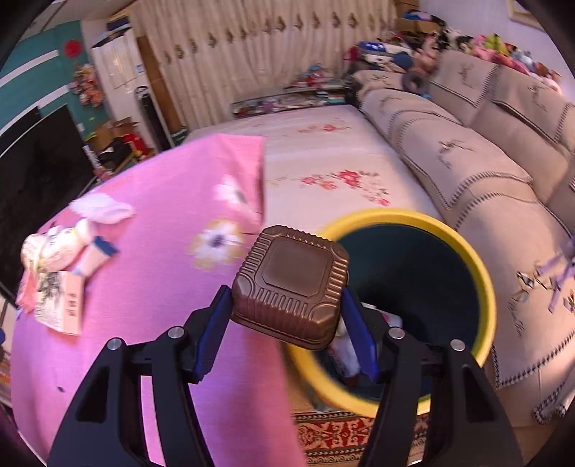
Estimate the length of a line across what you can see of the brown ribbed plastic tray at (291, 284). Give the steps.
True size ≈ 6.3 cm
Opposite edges: (274, 337), (308, 233)
Apparent size = sqrt((308 - 274)^2 + (337 - 233)^2) = 109 px
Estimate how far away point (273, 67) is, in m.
2.012
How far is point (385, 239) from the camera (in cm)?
26.4
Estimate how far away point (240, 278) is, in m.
0.115
